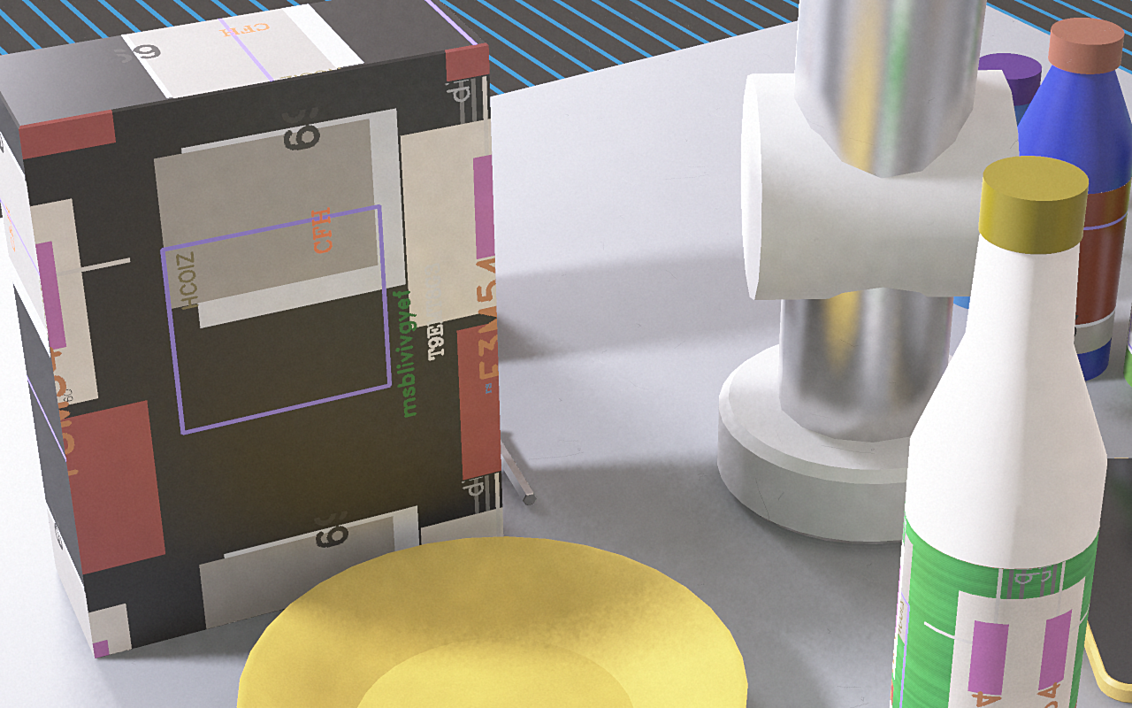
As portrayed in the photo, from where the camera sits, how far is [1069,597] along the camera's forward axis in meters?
0.700

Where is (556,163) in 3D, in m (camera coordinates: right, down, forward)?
(-0.005, -0.101, 1.206)

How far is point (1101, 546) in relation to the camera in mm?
881

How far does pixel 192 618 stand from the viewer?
84.9 cm

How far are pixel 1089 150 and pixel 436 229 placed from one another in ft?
0.980

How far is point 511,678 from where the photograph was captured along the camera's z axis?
32.34 inches

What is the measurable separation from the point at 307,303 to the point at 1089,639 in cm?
30.9

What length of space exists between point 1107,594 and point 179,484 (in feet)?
1.138

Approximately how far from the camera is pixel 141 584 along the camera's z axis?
0.833 meters

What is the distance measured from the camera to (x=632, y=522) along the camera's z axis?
2.998 ft

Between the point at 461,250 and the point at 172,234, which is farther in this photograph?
the point at 461,250

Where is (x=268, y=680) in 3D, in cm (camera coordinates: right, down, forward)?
(-10.4, 11.4, 79.7)

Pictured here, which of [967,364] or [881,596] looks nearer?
[967,364]

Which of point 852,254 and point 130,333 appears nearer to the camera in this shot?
point 130,333

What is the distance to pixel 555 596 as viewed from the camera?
85.0cm

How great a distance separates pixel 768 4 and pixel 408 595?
2.898 m

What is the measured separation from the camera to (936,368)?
2.939 feet
